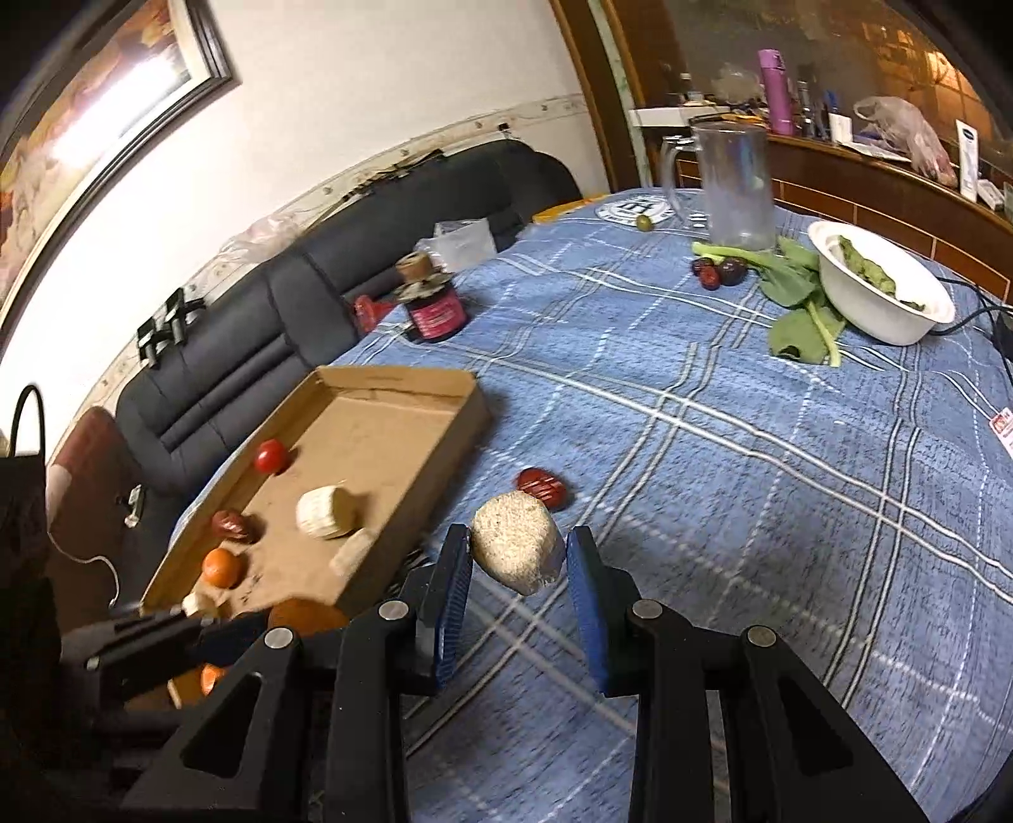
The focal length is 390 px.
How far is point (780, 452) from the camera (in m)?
0.19
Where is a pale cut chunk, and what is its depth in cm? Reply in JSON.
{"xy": [518, 549], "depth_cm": 10.9}
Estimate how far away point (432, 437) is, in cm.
28.0
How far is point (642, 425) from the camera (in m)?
0.23
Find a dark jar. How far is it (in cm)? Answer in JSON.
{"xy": [434, 311], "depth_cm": 36.0}
